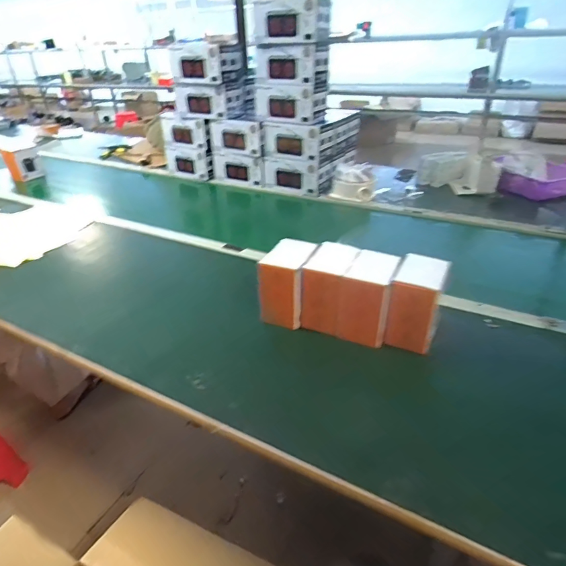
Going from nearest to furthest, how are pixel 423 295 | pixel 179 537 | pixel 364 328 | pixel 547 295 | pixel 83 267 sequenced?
pixel 423 295
pixel 364 328
pixel 179 537
pixel 83 267
pixel 547 295

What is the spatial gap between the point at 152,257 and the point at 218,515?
2.408ft

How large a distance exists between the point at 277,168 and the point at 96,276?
61.4 cm

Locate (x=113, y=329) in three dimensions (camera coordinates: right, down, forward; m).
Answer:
(-0.422, 0.115, 0.973)

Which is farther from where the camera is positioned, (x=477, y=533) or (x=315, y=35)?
(x=315, y=35)

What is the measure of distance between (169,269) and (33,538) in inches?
23.79

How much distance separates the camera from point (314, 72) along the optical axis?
1053 millimetres

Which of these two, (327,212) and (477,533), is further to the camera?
(327,212)

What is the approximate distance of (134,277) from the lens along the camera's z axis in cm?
96.4

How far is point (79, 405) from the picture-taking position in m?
1.374

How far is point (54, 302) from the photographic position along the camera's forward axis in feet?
2.990

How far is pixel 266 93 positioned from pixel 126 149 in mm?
823

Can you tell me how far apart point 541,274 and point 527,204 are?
0.262 metres

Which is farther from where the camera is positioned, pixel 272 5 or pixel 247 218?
pixel 247 218

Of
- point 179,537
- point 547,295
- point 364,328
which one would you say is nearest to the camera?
point 364,328

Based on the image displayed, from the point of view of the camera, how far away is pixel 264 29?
106.2 centimetres

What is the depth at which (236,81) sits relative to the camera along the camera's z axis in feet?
3.948

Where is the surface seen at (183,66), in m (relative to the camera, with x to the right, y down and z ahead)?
(-0.302, -0.656, 1.181)

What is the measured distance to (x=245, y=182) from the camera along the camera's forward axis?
1286 mm

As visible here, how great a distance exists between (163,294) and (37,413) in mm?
772

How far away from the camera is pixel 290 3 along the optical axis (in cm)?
98.2

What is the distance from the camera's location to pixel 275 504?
104.9 centimetres

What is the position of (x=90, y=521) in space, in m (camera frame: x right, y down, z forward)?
(-0.560, 0.693, 1.135)
